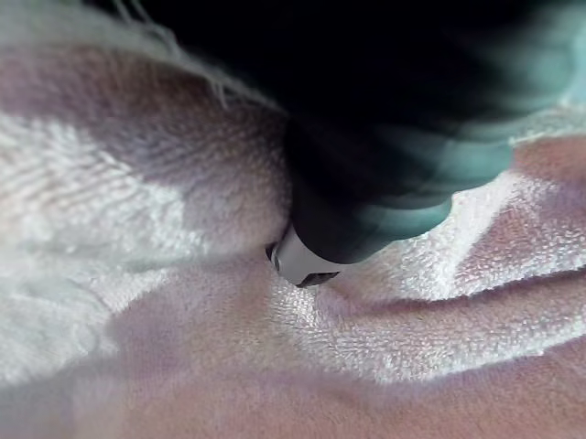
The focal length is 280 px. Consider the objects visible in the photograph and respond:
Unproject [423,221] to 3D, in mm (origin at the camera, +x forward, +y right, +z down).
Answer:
(73, 33, -2)

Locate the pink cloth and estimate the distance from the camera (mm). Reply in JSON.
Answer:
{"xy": [183, 347], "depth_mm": 114}

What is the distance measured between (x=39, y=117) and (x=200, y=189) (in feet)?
0.14

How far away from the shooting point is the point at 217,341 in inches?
4.51

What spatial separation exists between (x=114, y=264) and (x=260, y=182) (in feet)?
0.20

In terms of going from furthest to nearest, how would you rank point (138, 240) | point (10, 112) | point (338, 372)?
point (338, 372)
point (138, 240)
point (10, 112)

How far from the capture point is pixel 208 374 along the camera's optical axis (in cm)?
11.5

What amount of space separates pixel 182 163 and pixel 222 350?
3.06 inches

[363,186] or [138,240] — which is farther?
[138,240]

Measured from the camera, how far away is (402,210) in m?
0.07

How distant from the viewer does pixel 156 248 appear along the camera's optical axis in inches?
3.73

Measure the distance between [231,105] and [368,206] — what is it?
0.164ft

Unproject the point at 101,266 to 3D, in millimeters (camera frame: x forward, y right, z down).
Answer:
(100, -72, 14)

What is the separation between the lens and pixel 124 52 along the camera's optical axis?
0.07 metres

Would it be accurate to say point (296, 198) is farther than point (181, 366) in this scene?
No

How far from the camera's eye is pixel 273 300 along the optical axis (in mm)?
112

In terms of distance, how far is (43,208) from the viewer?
0.252 feet

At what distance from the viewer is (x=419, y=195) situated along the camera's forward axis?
0.06 meters
